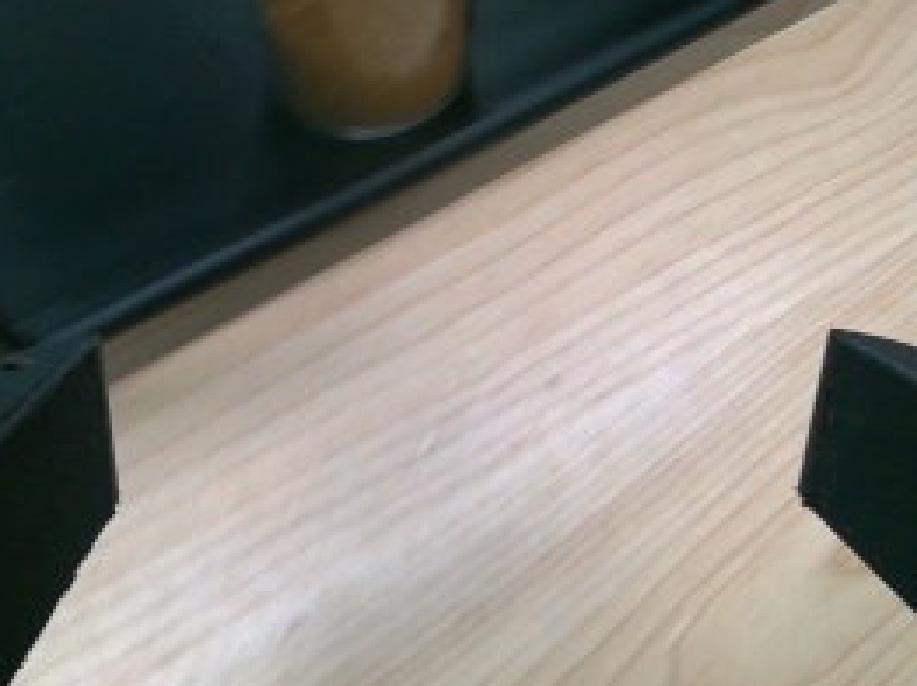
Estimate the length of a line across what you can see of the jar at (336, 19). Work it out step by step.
Real span: about 4.7 cm
Edge pixels: (267, 19), (463, 19)
Span in the image = 463 - 267 = 196 px
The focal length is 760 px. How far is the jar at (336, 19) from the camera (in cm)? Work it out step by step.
Distance = focal length * real span / span in the image = 760 * 4.7 / 196 = 18.2 cm
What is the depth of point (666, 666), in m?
0.134
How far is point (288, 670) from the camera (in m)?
0.139
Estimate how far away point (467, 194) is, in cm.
18.6
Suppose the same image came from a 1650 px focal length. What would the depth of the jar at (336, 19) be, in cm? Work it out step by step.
Distance = focal length * real span / span in the image = 1650 * 4.7 / 196 = 39.6 cm
